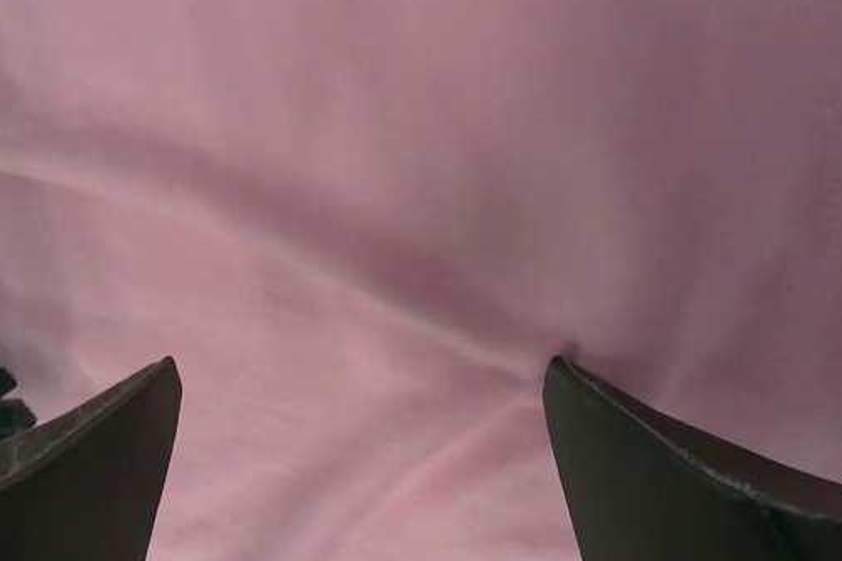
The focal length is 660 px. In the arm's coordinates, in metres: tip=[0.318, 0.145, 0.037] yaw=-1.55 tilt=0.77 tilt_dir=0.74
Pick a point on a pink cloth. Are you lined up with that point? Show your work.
Pink cloth: at (360, 151)
Where the gripper would land if it went straight down: (418, 338)
Gap right in the picture ~ -0.016 m
Gap up in the picture ~ 0.048 m
Picture right, in the arm's axes = (cos(yaw), sin(yaw)) = (cos(-1.55), sin(-1.55)) = (0.021, -1.000)
Picture up, in the arm's axes = (-sin(yaw), cos(yaw)) = (1.000, 0.021)
Move = gap right * picture right + gap up * picture up = -0.016 * (0.021, -1.000) + 0.048 * (1.000, 0.021) = (0.048, 0.017) m
New position = tip + move = (0.318, 0.145) + (0.048, 0.017) = (0.366, 0.162) m
Length of the move = sqrt(0.048**2 + 0.017**2) = 0.051 m
Lined up (within 0.02 m)? 0.051 >= 0.02, so no
